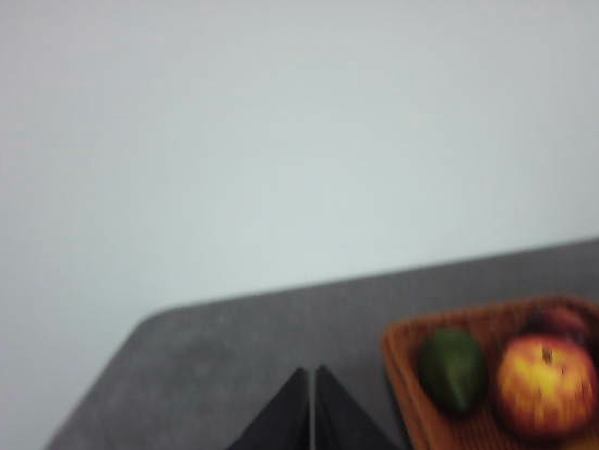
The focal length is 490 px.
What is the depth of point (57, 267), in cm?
73.1
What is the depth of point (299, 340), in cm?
60.3
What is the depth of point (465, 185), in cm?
71.6
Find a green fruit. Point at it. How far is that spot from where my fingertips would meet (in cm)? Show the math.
Where the fingertips would meet: pixel (316, 382), depth: about 12.3 cm
Green fruit: pixel (454, 370), depth: about 39.2 cm
Ahead = object depth - fingertip depth = 39.2 - 12.3 = 26.9 cm
Right of the fingertips: about 11.1 cm
Down from the fingertips: about 5.6 cm
Distance = sqrt(ahead^2 + right^2 + down^2) = sqrt(26.9^2 + 11.1^2 + 5.6^2) = 29.6 cm
